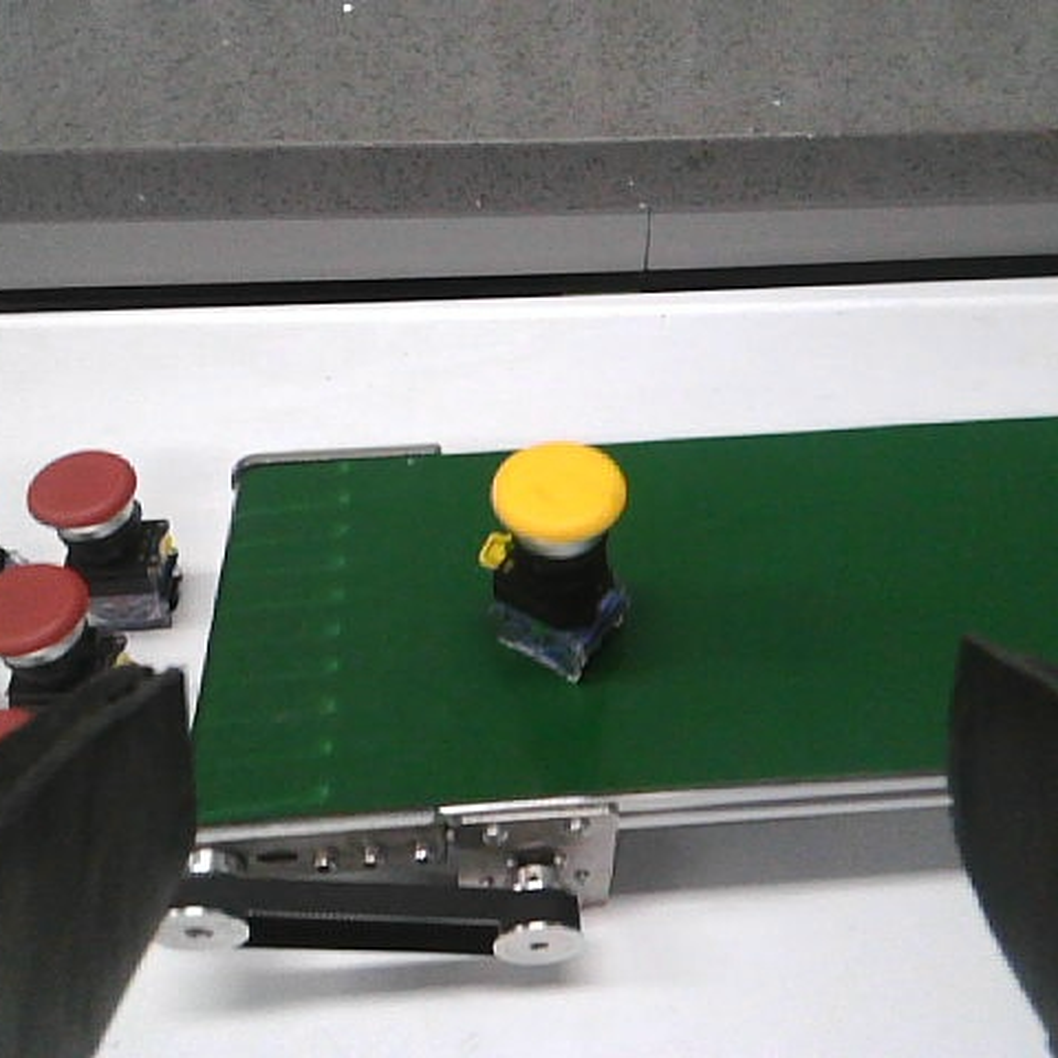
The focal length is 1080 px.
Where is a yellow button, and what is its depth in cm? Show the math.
Position in the image: (558, 494)
Edge pixels: (492, 493), (624, 493)
Size in pixels = 624 - 492 = 132 px
Actual size ≈ 3.8 cm
Distance = focal length * actual size / size in pixels = 1080 * 3.8 / 132 = 31.1 cm
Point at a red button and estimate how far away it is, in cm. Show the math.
Position in the image: (78, 490)
Edge pixels: (29, 489), (133, 489)
Size in pixels = 133 - 29 = 104 px
Actual size ≈ 3.6 cm
Distance = focal length * actual size / size in pixels = 1080 * 3.6 / 104 = 37.4 cm
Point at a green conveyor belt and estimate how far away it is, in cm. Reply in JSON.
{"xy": [810, 574], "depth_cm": 37.6}
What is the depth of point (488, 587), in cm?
37.3
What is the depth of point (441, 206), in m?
0.550
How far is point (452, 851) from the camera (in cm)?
32.4
